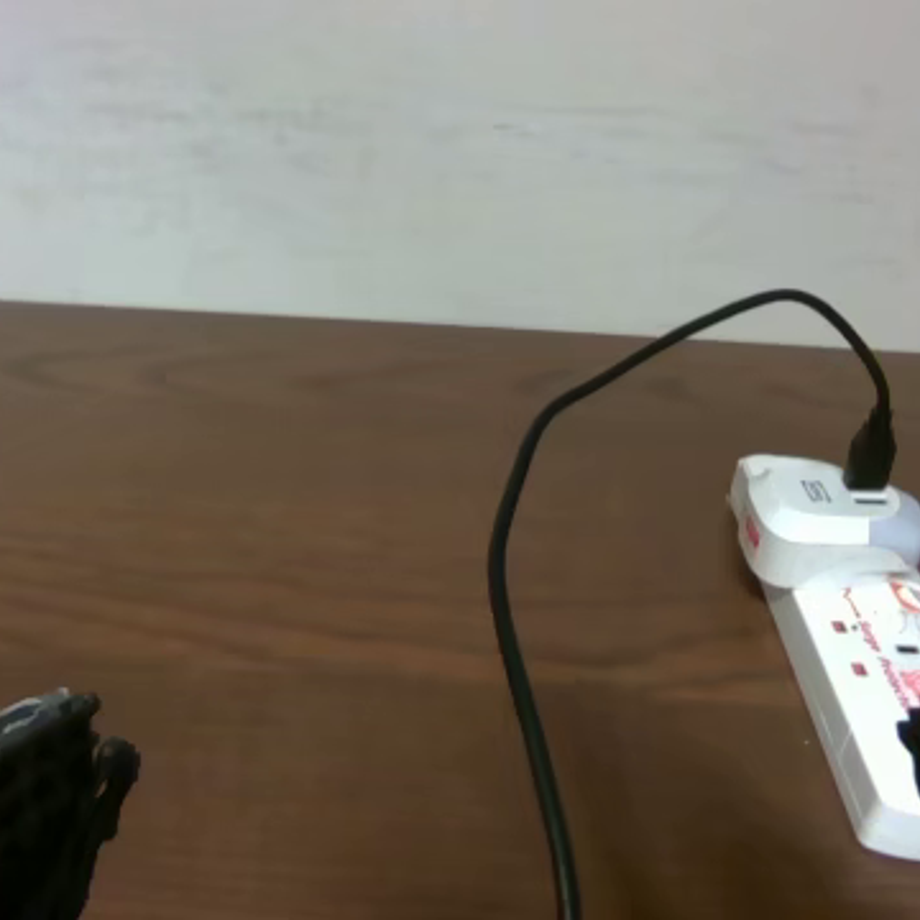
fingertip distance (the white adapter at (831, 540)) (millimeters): 294
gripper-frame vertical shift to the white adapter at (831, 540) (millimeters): 106 down
